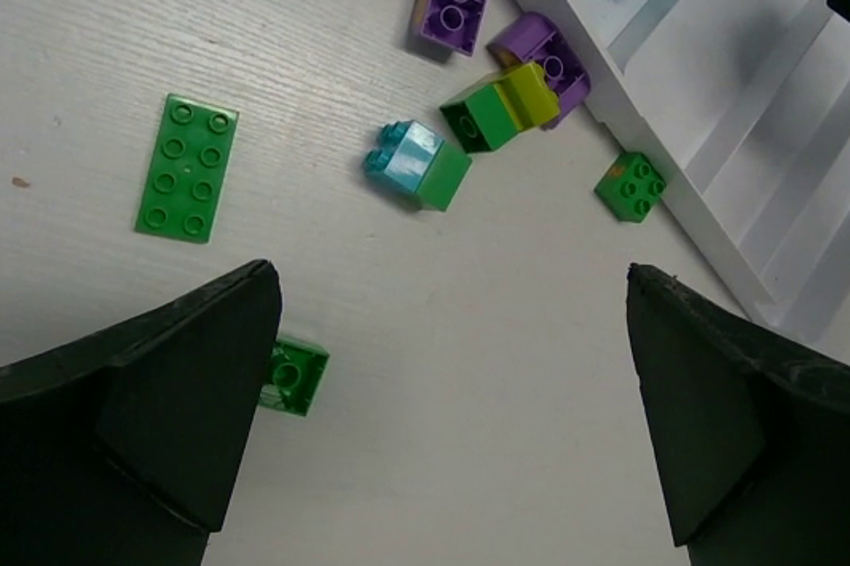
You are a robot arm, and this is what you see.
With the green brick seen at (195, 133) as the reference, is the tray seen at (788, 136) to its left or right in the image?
right

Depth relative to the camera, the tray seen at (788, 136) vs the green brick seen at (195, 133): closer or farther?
farther

